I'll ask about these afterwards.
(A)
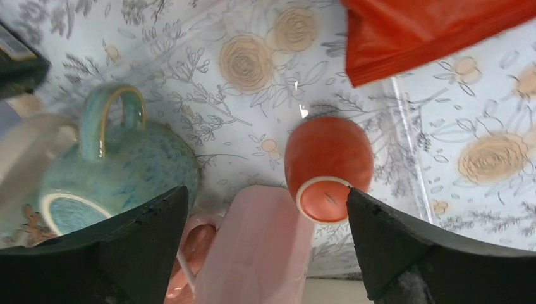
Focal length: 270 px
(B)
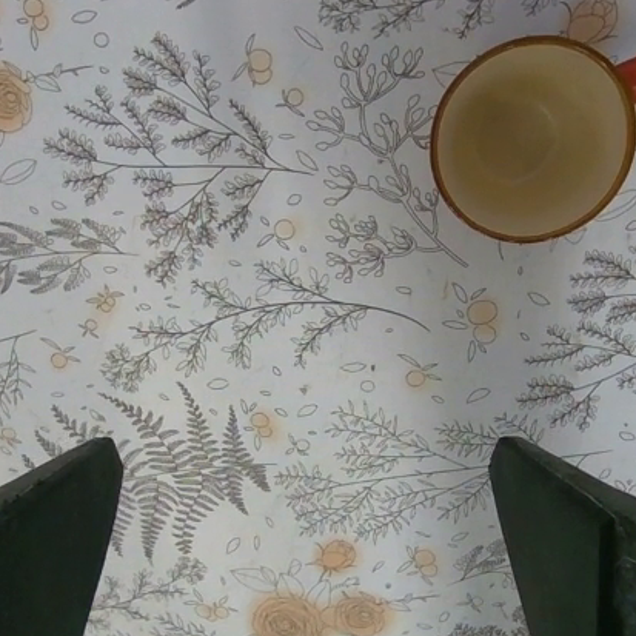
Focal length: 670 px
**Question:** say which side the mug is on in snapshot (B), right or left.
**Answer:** right

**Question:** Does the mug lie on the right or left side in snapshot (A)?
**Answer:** left

